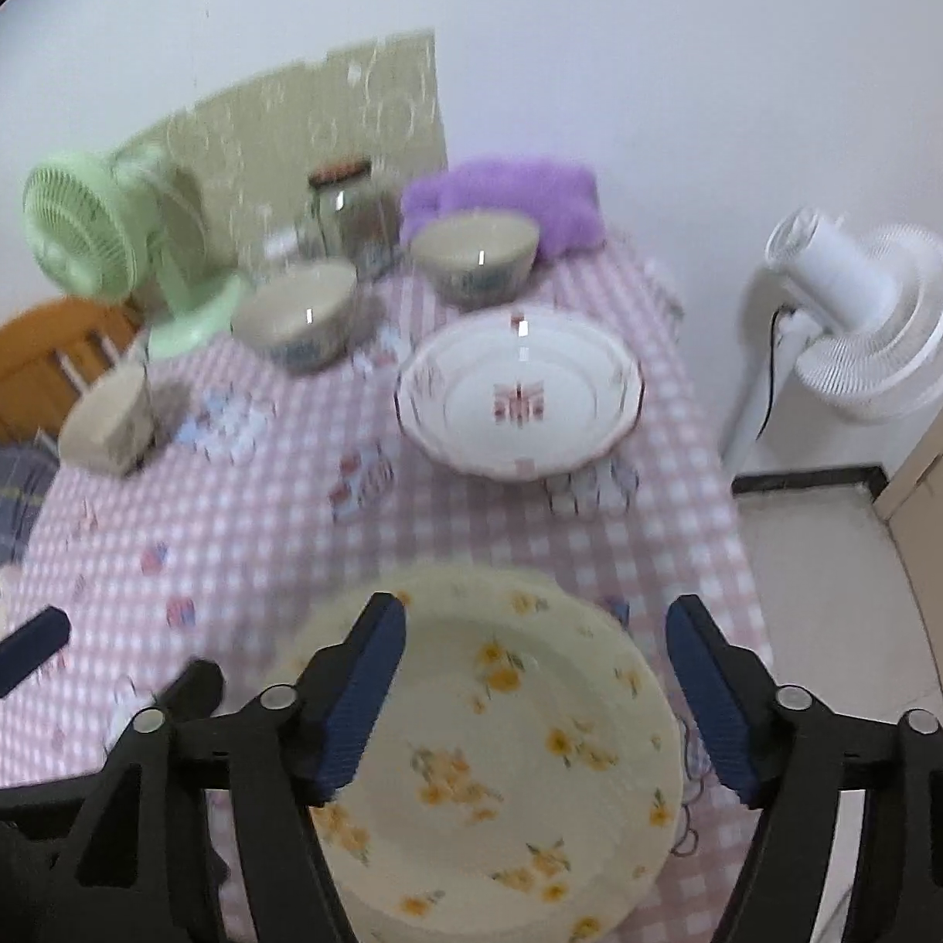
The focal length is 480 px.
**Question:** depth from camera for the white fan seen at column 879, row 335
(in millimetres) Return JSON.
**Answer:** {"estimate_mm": 430}

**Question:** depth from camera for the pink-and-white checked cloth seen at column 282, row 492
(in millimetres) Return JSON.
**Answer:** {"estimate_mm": 323}

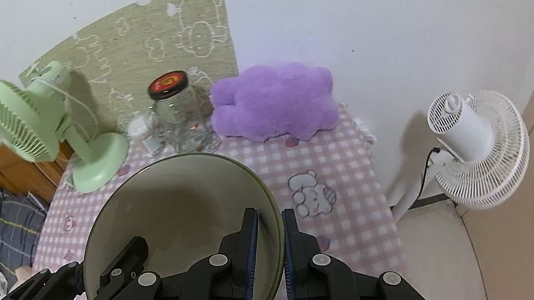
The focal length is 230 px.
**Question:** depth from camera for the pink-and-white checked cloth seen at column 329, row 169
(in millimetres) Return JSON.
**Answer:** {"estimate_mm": 356}

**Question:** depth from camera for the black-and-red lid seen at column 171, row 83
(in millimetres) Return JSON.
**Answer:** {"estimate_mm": 321}

